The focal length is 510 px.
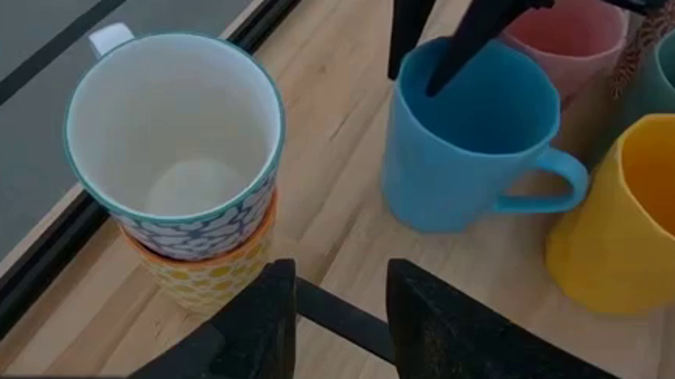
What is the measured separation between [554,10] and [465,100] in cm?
8.8

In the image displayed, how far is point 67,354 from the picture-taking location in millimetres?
308

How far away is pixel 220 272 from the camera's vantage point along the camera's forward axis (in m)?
0.260

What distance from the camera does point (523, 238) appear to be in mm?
340

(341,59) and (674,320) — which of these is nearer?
(674,320)

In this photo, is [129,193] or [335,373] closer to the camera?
[129,193]

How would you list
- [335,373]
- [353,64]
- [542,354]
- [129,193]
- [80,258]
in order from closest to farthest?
[542,354], [129,193], [335,373], [80,258], [353,64]

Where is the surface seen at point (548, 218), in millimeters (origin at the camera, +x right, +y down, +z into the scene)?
(143, 20, 352)

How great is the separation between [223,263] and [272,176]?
69 millimetres

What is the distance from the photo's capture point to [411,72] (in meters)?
0.287

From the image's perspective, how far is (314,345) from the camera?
0.285 meters

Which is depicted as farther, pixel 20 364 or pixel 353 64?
pixel 353 64

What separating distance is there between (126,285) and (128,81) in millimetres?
180

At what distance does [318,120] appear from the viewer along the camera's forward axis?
16.98 inches

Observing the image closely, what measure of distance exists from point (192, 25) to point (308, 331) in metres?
1.630

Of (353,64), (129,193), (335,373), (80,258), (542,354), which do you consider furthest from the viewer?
(353,64)

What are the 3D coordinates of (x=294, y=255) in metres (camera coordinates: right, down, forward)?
(-0.031, 0.048, 0.362)

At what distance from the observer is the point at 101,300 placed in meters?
0.329

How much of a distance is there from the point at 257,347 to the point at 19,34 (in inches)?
76.48

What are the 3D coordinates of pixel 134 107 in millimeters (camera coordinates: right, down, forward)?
(-89, -36, 215)

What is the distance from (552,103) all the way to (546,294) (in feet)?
0.392

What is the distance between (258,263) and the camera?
11.57 inches

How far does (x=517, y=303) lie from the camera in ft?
1.031
